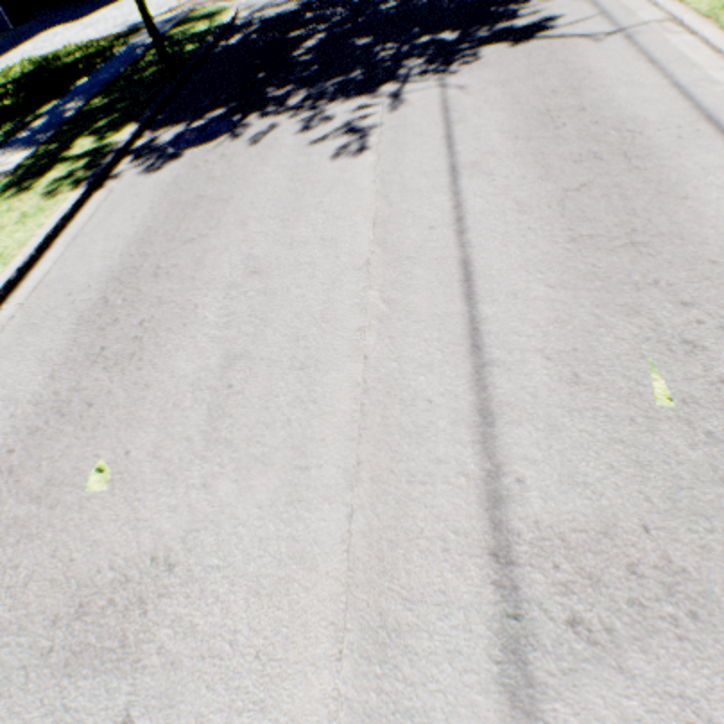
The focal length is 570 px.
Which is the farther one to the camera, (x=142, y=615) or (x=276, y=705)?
(x=142, y=615)

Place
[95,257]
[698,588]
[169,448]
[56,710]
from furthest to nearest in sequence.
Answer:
[95,257] > [169,448] > [56,710] > [698,588]

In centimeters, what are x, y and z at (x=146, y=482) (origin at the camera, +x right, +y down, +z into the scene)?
(-151, 84, 415)

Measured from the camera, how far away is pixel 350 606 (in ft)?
10.3

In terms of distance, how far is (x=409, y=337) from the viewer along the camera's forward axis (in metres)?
4.52

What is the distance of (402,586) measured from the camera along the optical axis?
3.14m

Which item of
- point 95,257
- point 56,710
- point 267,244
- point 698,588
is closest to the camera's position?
point 698,588

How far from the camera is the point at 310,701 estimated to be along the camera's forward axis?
9.41ft

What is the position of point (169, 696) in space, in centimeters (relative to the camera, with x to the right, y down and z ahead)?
(-98, 169, 307)

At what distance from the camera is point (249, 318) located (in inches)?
206

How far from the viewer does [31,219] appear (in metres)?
8.03

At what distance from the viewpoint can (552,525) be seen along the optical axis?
10.4 ft

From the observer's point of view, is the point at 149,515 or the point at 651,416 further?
the point at 149,515

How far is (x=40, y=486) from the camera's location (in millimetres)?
4399

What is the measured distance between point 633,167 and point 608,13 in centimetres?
516

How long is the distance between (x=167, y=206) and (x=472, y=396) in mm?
5353

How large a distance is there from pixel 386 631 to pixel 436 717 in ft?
1.48

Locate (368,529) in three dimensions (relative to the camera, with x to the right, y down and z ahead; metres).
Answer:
(0.04, 0.97, 3.43)

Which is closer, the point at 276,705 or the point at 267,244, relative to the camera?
the point at 276,705

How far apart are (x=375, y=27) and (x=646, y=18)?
541 cm

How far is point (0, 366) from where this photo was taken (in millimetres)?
5728

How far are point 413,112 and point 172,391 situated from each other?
17.3 feet

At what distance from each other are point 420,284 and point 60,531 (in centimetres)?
328
